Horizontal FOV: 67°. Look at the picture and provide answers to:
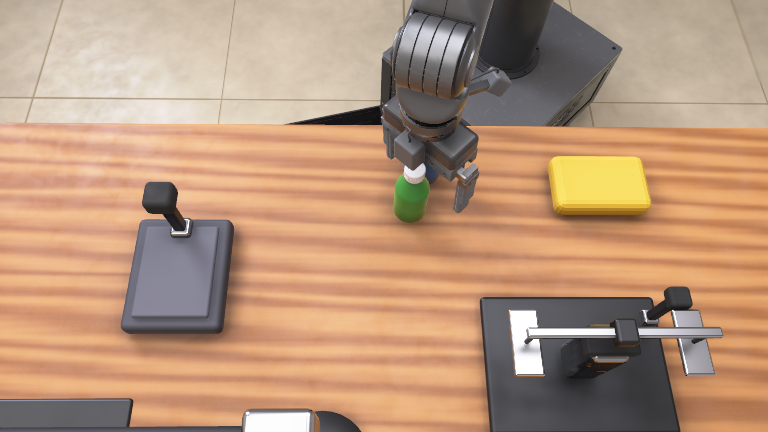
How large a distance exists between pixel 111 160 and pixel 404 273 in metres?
0.48

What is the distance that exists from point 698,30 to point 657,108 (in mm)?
401

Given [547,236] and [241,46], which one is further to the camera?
[241,46]

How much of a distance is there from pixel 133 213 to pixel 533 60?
45.43 inches

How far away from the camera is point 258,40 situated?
6.541 ft

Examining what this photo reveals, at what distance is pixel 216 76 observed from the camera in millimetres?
1924

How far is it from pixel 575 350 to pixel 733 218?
0.37 metres

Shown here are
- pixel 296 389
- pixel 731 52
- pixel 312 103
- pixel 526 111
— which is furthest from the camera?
pixel 731 52

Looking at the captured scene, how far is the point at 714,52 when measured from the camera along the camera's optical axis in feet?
6.63

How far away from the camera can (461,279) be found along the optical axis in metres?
0.82

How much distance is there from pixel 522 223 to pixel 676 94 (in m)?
1.39

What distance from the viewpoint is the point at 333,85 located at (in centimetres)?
192.0

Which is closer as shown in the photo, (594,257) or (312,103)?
(594,257)

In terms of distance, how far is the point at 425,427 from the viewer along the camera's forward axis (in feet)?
2.41

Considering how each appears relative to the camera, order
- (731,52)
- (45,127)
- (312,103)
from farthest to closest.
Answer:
(731,52) > (312,103) > (45,127)

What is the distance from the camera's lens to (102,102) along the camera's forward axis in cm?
186.9

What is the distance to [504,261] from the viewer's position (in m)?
0.83

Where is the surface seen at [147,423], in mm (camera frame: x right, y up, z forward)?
(-296, -259, 729)

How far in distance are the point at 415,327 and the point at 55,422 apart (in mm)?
430

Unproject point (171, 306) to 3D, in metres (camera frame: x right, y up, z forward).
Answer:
(-0.276, -0.118, 0.758)

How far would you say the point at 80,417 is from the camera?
1.740 feet

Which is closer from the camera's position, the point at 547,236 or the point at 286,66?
the point at 547,236

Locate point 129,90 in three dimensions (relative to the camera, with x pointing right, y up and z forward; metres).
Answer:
(-0.826, 0.407, 1.892)
